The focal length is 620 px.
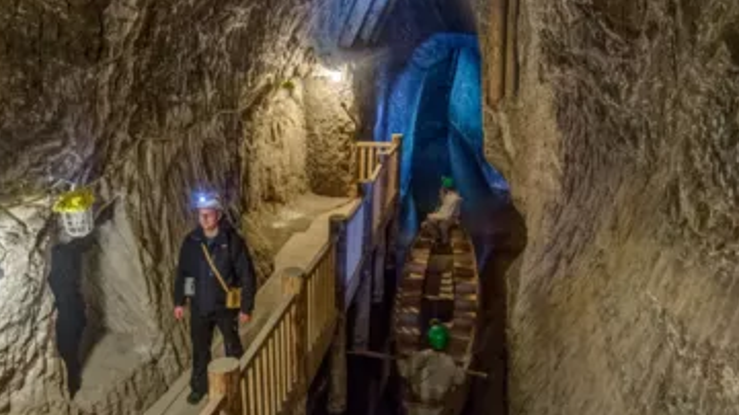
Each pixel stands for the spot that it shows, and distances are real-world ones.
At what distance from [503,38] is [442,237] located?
17.2 ft

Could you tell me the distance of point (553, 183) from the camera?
7.42 meters

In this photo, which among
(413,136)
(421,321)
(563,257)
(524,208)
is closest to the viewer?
(563,257)

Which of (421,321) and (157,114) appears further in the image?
(421,321)

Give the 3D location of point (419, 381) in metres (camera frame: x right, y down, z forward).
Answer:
(0.71, 2.71, 9.82)

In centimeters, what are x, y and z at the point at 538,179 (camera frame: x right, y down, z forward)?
(210, -34, 843)

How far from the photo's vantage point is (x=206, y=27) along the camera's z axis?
8165 mm

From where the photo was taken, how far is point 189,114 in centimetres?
813

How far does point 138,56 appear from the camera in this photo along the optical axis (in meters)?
6.62

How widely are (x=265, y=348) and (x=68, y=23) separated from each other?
354 cm

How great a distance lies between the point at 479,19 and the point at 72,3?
8251mm

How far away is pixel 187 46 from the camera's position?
7.75 meters

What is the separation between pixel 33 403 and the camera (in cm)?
574

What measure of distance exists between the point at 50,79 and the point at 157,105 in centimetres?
199

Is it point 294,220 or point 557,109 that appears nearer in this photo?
point 557,109

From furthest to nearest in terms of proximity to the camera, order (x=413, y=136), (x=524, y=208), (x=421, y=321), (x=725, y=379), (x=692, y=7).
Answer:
(x=413, y=136) > (x=421, y=321) > (x=524, y=208) > (x=692, y=7) > (x=725, y=379)

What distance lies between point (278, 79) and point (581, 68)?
21.8 ft

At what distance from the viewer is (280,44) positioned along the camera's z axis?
10.9 m

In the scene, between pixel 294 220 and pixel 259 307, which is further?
pixel 294 220

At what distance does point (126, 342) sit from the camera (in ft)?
23.7

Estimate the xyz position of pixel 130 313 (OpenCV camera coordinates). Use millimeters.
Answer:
(-2948, 1298, 7216)

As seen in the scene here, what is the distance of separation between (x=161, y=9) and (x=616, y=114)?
15.7 ft

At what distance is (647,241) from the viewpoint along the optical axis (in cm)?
413
